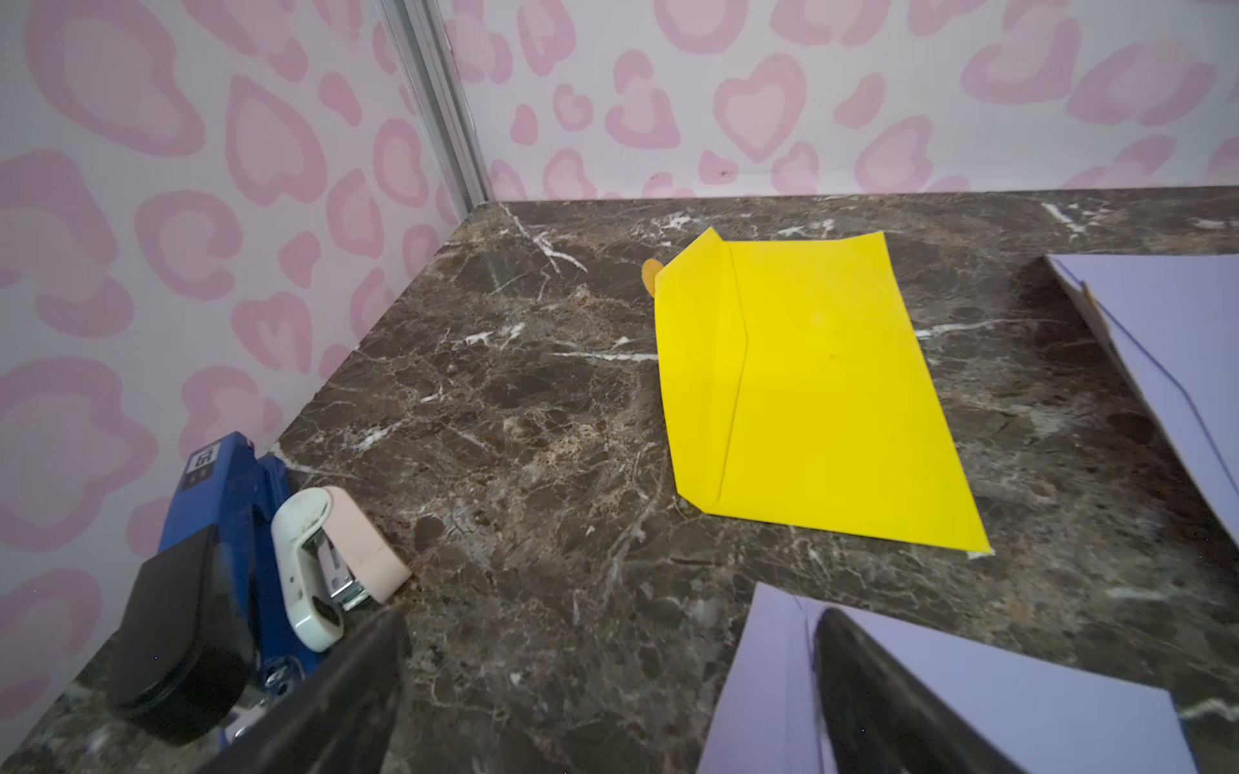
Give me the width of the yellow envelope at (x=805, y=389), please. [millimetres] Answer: 142 mm
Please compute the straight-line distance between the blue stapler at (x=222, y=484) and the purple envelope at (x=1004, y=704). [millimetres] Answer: 315 mm
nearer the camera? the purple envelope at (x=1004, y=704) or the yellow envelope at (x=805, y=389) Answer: The purple envelope
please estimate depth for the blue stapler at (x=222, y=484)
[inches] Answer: 7.8 in
